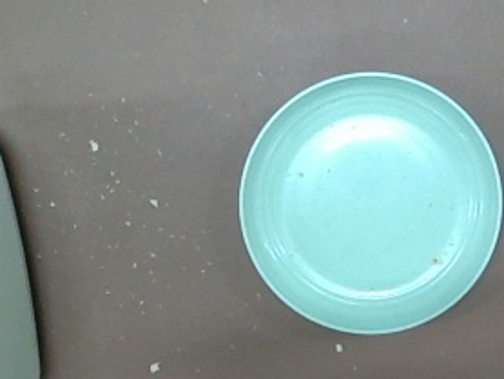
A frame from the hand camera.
1. Is the green plate small enough across to fit a 50 cm opening?
Yes.
